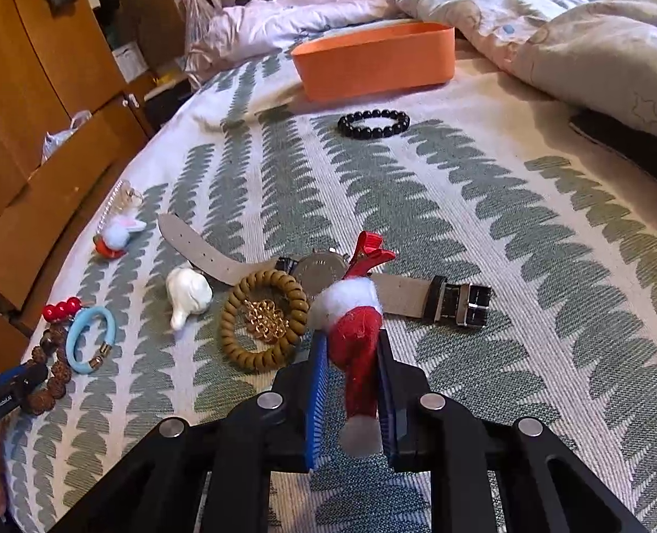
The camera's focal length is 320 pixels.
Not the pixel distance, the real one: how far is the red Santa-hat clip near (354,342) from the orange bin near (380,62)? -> 31.5 cm
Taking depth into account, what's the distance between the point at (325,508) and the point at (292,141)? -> 30.9 cm
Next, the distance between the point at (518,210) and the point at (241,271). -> 17.6 cm
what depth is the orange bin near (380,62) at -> 30.1 cm
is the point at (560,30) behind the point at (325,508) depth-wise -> yes
